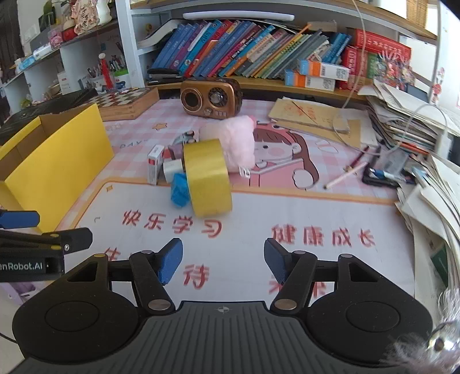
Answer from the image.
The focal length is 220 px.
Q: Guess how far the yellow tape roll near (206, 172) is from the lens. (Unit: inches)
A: Close to 8.7 inches.
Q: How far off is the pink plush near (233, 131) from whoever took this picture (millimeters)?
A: Roughly 278 millimeters from the viewpoint.
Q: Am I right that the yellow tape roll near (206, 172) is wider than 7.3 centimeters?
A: No
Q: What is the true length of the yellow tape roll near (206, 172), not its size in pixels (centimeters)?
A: 8.5 centimeters.
